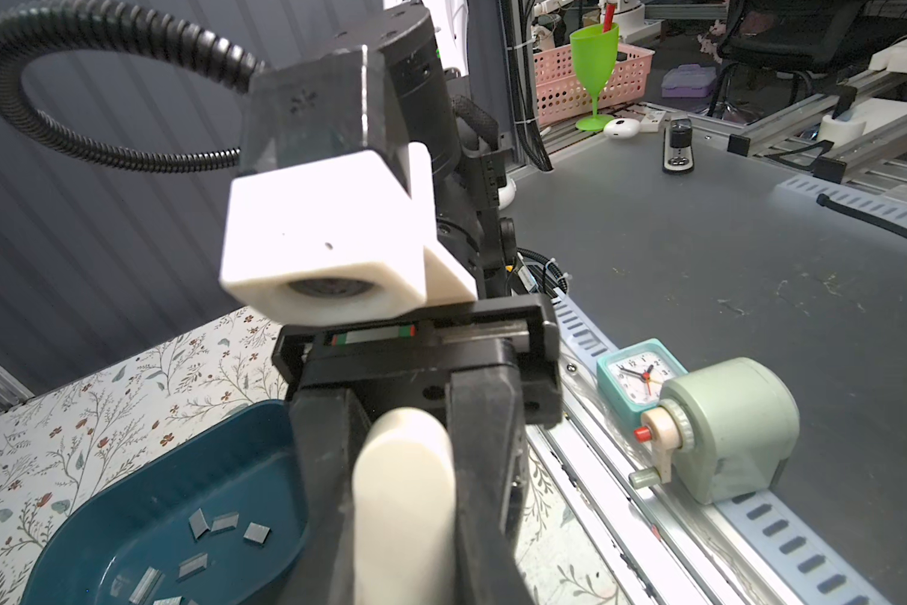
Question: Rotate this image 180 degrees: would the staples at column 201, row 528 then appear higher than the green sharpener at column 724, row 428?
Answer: yes

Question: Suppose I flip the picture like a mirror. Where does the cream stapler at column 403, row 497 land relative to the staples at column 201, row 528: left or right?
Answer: left

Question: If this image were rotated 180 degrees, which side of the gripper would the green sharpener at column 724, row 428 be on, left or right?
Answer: left

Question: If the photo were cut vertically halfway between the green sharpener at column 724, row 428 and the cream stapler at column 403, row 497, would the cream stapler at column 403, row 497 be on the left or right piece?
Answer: left

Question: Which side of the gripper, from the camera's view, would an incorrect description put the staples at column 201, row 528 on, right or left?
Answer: right

